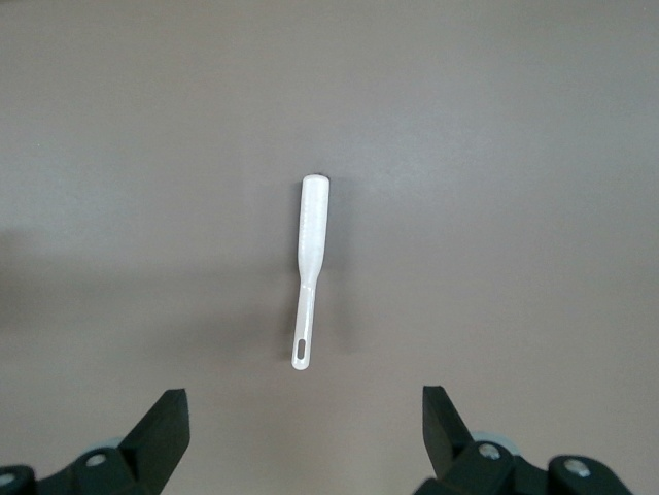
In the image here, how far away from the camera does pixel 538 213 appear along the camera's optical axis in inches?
24.48

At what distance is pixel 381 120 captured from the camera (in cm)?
60.8

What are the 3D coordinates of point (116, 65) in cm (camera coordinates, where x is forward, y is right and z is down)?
(60.1, -32.7, -27.9)

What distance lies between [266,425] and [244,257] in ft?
0.924

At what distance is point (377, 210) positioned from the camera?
2.045ft

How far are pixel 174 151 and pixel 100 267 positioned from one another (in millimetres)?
222

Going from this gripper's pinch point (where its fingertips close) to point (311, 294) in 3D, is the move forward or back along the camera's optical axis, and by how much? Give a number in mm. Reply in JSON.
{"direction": "forward", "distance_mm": 411}

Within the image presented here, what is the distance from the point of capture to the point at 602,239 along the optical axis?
625 millimetres

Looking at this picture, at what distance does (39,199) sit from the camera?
623 mm

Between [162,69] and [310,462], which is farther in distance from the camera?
[310,462]

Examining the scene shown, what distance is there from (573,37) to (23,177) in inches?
34.38

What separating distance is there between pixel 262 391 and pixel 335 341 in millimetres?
147

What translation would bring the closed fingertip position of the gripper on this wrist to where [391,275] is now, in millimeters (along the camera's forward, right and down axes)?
(469, 105, -18)

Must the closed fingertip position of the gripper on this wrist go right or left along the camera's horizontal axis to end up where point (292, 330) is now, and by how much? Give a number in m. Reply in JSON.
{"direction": "left", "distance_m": 0.052}

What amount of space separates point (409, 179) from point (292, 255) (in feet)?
0.709

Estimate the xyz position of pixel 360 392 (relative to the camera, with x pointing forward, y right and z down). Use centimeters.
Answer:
(65.1, 4.7, 23.4)

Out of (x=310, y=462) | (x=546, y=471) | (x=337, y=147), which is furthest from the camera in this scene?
(x=310, y=462)

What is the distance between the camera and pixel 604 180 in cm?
61.7

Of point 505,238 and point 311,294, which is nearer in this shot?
point 311,294

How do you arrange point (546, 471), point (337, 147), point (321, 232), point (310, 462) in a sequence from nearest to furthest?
point (546, 471), point (321, 232), point (337, 147), point (310, 462)

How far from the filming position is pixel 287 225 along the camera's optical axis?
2.055 feet

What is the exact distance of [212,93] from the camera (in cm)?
60.5

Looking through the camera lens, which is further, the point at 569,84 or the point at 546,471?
the point at 569,84

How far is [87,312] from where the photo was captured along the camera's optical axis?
0.640m

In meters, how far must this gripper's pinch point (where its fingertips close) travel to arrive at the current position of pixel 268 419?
0.549

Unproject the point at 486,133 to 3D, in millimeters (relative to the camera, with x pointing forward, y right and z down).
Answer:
(610, 238, -178)

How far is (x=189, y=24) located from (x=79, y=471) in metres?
0.650
